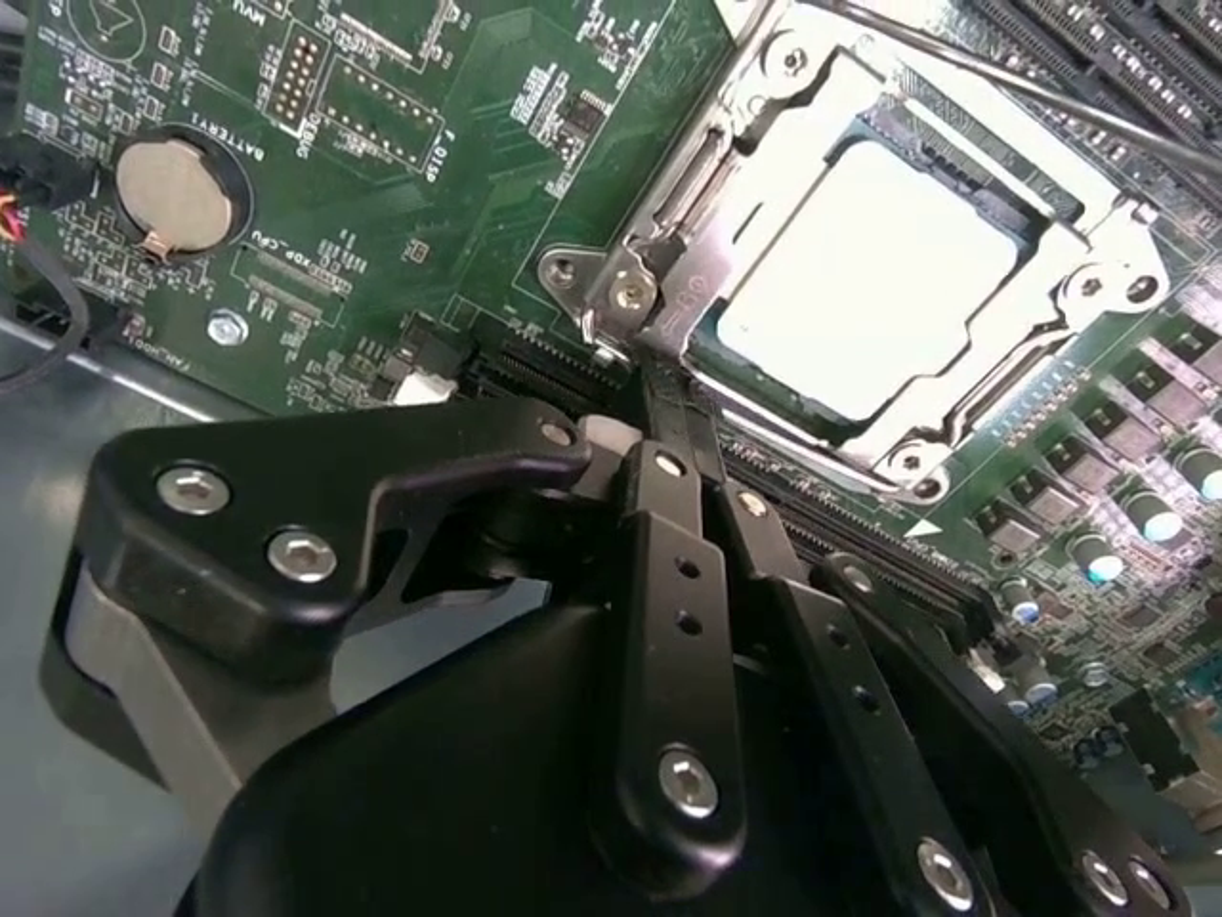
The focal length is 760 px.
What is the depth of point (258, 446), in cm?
8.0
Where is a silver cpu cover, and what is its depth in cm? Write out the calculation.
Position in the image: (902, 300)
Endpoints: (740, 422), (996, 91)
Size in pixels = sqrt((996 - 740)^2 + (422 - 91)^2) = 418 px
Physical size: about 7.3 cm
Depth = focal length * physical size / size in pixels = 760 * 7.3 / 418 = 13.3 cm
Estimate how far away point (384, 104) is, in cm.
12.8
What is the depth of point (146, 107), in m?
0.13
